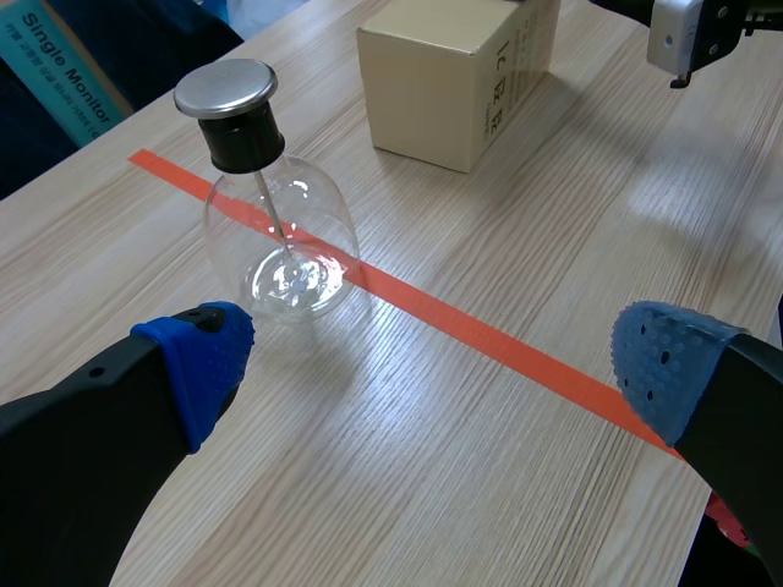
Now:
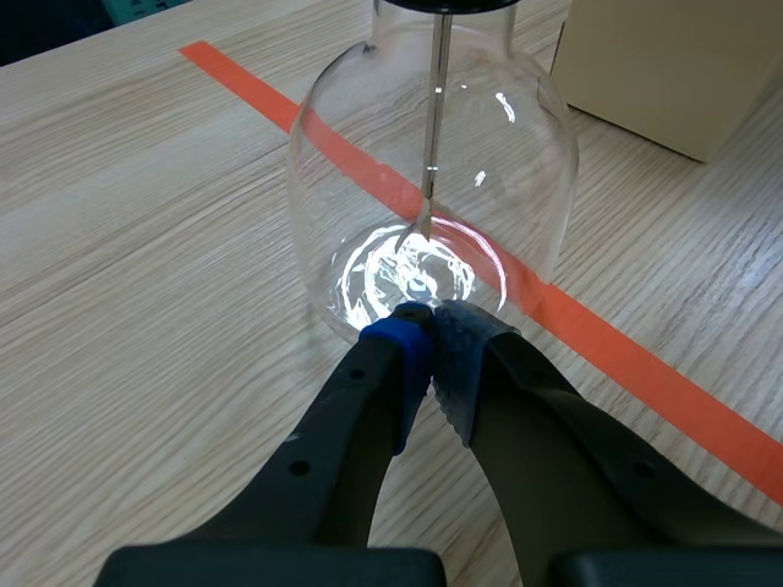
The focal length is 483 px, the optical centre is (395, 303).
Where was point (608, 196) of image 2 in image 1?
[408, 206]
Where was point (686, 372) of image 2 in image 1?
[443, 298]
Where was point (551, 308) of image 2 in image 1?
[372, 280]
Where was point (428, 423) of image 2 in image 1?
[308, 352]
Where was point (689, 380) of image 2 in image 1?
[444, 302]
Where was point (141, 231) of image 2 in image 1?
[133, 285]
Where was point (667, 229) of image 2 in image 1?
[441, 219]
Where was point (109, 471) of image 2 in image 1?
hidden
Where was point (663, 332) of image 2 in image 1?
[433, 279]
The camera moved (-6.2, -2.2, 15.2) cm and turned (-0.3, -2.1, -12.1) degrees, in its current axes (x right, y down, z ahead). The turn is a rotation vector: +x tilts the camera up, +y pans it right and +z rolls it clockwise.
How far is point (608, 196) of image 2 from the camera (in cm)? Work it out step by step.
Same point in image 1: (408, 206)
Lens distortion: small
Corrected for the turn = (408, 206) rotated by (0.3, 2.1, 12.1) degrees = (446, 210)
Shift in x = 446 - 608 = -162 px
Pixels from centre = 446 - 395 = 51 px
Depth = (focal length * move right - pixels from centre * move ahead) / shift = (483 * (-6.2) - 51 * 15.2) / (-162) = (-2994.6 - 775.2) / (-162) = -3769.8 / (-162) = 23.3 cm
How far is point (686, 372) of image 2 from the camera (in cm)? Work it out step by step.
Same point in image 1: (443, 298)
Lens distortion: small
Corrected for the turn = (443, 298) rotated by (0.3, 2.1, 12.1) degrees = (461, 308)
Shift in x = 461 - 686 = -225 px
Pixels from centre = 461 - 395 = 66 px
Depth = (focal length * move right - pixels from centre * move ahead) / shift = (483 * (-6.2) - 66 * 15.2) / (-225) = (-2994.6 - 1003.2) / (-225) = -3997.8 / (-225) = 17.8 cm
